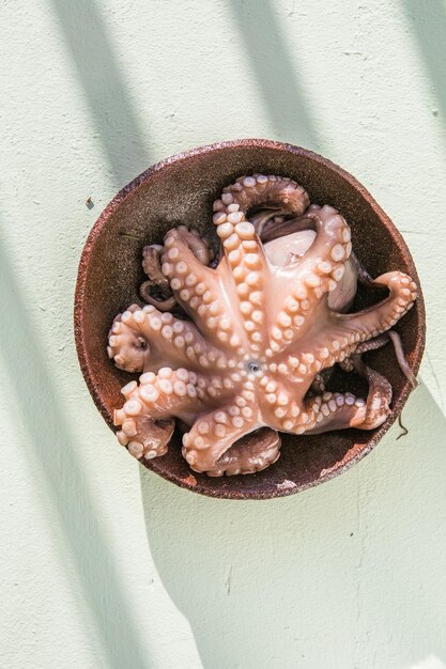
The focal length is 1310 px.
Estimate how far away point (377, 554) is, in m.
0.944
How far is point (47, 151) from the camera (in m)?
0.900
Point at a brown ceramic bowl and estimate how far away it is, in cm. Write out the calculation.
Pixel: (194, 206)
Endpoints: (149, 171), (348, 466)
Size in pixels = sqrt((348 - 149)^2 + (466 - 171)^2) = 356 px
Physical size: about 23.0 cm
Distance = focal length * physical size / size in pixels = 1310 * 23.0 / 356 = 84.6 cm
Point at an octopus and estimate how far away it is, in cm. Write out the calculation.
Pixel: (254, 332)
Endpoints: (134, 454), (350, 230)
Size in pixels = sqrt((350 - 134)^2 + (454 - 230)^2) = 311 px
Physical size: about 19.5 cm
Distance = focal length * physical size / size in pixels = 1310 * 19.5 / 311 = 82.1 cm
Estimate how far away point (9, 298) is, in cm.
91.0
